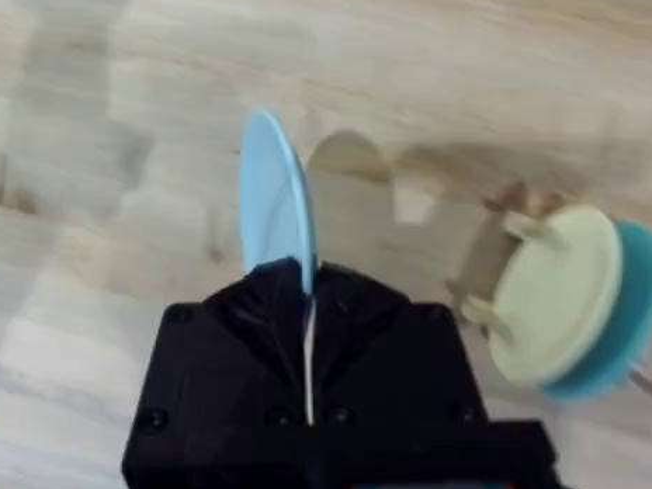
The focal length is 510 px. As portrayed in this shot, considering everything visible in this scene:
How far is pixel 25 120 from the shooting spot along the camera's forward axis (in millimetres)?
416

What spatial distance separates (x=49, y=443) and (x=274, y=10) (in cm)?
40.8

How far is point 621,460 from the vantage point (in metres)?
0.386

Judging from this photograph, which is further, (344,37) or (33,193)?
(33,193)

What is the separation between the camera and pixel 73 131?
0.412 metres

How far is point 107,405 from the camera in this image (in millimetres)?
429

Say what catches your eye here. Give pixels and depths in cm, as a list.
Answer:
- teal plate (634, 319): 26.7 cm
- cream plate (557, 305): 30.1 cm

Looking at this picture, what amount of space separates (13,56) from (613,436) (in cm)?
55.5

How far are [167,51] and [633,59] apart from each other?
0.338m

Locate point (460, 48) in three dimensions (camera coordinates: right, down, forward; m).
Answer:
(0.096, -0.142, 0.372)

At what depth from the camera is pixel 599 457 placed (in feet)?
1.272

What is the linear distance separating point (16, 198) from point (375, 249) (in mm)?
305

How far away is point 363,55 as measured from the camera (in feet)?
1.249

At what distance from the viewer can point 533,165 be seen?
374 millimetres

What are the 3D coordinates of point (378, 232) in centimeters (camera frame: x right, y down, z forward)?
(3.9, -0.9, 39.1)

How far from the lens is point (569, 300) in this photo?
291mm

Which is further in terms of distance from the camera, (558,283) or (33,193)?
(33,193)

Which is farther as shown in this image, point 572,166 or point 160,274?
point 160,274
